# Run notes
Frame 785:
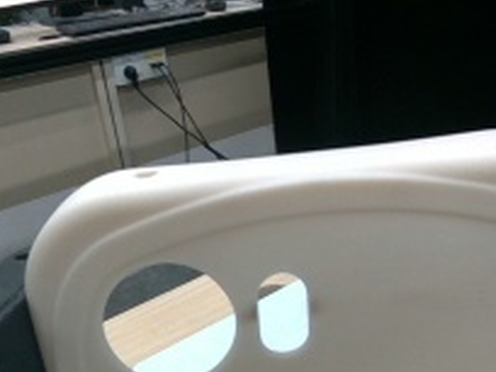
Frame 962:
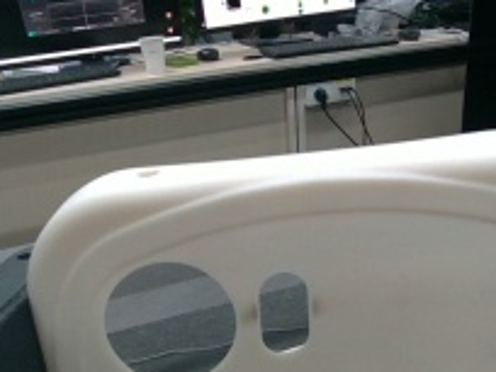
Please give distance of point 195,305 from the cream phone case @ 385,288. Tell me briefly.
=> Around 1769 mm.
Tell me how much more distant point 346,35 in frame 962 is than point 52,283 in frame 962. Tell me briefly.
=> by 1787 mm
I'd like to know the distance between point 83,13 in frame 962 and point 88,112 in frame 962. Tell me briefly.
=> Somewhere around 895 mm.
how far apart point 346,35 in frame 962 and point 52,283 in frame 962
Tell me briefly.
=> roughly 1901 mm
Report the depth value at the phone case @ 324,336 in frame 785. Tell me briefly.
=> Somewhere near 77 mm.
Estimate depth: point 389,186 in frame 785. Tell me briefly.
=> Looks like 70 mm.
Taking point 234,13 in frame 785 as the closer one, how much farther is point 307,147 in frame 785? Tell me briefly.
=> I'd say 275 mm.
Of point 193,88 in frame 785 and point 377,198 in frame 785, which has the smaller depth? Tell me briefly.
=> That would be point 377,198 in frame 785.
